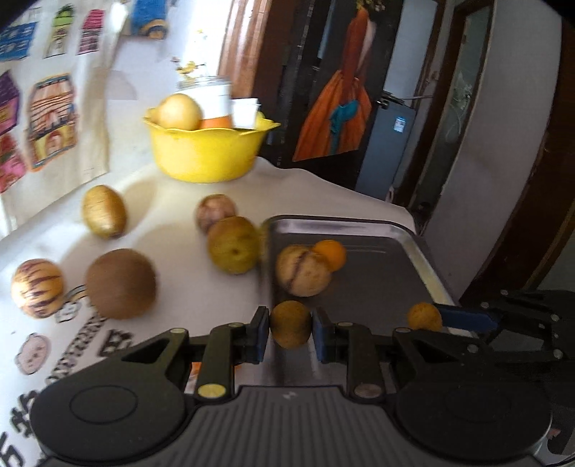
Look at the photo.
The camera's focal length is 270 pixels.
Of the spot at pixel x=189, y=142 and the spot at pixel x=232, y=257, the spot at pixel x=232, y=257 is lower.
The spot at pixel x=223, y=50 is 0.213 m above the table.
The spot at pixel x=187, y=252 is 0.000 m above the table.
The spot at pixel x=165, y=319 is 0.000 m above the table.
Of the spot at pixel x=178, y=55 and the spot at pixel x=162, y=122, the spot at pixel x=162, y=122 is lower.
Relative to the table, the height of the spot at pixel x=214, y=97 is 0.132 m.
